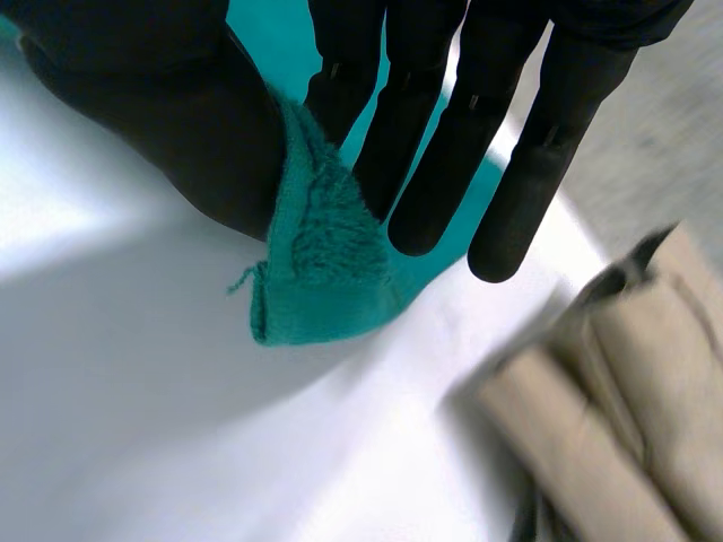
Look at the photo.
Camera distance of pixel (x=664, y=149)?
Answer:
The z-distance from the camera to pixel (x=664, y=149) is 49.2 centimeters.
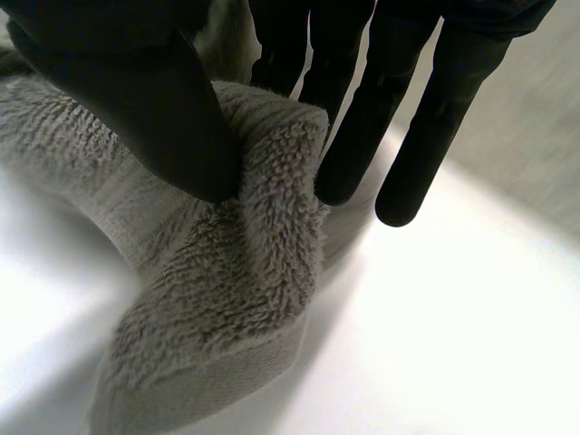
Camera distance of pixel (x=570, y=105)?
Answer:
The z-distance from the camera to pixel (x=570, y=105) is 56.0 centimeters.
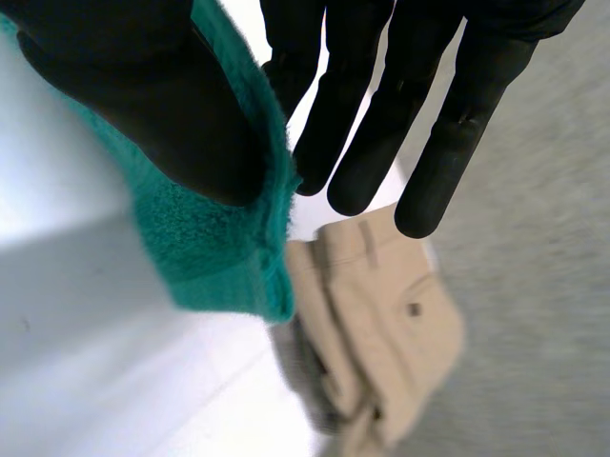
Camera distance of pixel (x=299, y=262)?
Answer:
The z-distance from the camera to pixel (x=299, y=262) is 35.6 centimeters.
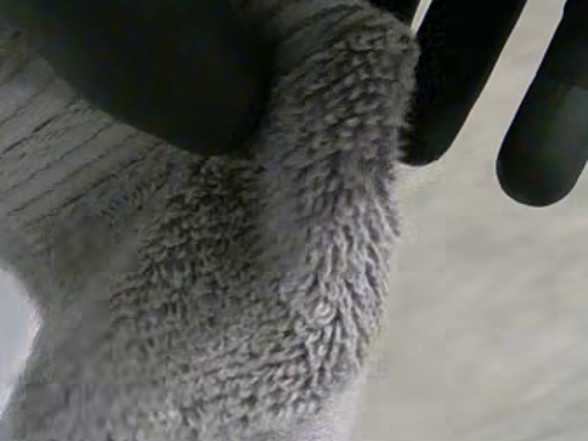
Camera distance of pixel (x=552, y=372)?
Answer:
The z-distance from the camera to pixel (x=552, y=372) is 59.0 centimeters.
